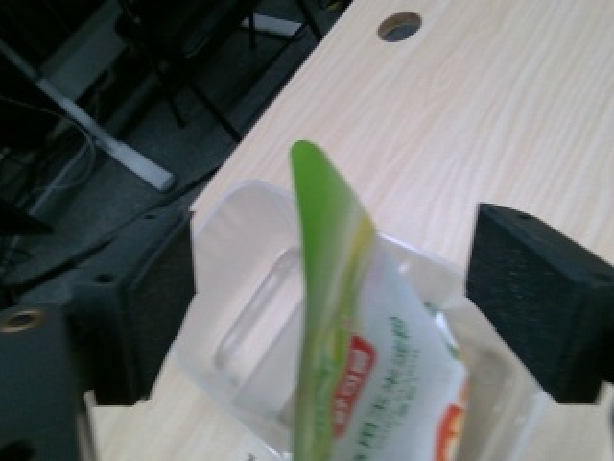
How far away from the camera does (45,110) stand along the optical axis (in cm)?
165.5

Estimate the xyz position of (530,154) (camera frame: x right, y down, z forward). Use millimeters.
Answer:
(182, -62, 338)

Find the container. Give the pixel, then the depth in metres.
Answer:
(238, 239), 0.340 metres

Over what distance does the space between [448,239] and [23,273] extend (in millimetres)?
1675

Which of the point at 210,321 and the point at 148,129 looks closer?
the point at 210,321

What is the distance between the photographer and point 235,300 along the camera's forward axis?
0.361 meters

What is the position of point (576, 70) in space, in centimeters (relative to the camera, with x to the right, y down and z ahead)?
(23.5, -14.0, 36.0)

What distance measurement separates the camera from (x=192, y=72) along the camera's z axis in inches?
43.97

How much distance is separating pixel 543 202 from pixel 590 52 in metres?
0.159

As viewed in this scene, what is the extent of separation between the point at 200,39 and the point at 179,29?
5.9 centimetres

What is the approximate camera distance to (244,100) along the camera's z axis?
59.83 inches

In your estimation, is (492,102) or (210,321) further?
(492,102)

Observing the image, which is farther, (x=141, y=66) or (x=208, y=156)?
(x=141, y=66)

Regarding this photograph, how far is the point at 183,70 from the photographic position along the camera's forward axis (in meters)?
1.104

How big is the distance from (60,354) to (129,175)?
1.668 m

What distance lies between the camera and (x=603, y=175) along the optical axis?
31.0cm

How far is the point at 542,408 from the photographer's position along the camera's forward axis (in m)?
0.259

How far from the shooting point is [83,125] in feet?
5.029
